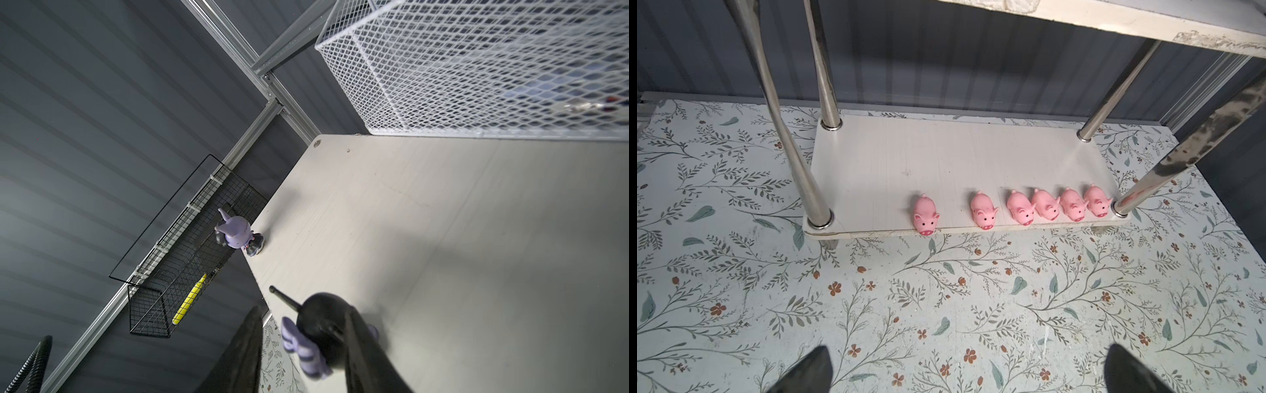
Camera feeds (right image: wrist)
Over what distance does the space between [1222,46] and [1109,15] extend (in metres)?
0.113

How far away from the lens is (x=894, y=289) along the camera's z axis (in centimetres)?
40.3

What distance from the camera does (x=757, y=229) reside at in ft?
1.363

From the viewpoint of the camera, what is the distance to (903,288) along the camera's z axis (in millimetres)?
406

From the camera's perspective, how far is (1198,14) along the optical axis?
0.201 m

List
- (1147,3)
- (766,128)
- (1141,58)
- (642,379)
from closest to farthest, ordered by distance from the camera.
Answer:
(1147,3) → (642,379) → (1141,58) → (766,128)

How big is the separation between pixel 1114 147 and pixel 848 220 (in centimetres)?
60.7

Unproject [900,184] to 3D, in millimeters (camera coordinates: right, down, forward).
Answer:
(-71, -16, 419)

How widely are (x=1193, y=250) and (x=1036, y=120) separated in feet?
1.323

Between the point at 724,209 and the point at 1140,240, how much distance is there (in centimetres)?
69.1

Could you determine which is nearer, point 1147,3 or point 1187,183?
point 1147,3

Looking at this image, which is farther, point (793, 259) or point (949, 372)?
point (793, 259)

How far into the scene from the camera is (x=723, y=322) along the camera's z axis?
13.81 inches

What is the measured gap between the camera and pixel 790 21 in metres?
0.475

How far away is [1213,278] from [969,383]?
0.500 metres

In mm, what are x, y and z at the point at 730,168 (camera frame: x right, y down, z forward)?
(-335, -39, 457)

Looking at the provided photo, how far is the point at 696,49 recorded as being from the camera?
0.492 metres

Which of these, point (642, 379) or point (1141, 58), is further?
point (1141, 58)

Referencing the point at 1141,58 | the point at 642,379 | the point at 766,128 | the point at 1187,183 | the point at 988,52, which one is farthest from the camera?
the point at 1187,183

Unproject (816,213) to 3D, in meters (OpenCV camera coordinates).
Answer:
(-0.154, 0.018, 0.338)

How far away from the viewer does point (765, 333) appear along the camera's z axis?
0.351 metres

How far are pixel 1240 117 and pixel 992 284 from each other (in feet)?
1.170

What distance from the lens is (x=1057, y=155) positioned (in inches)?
20.17
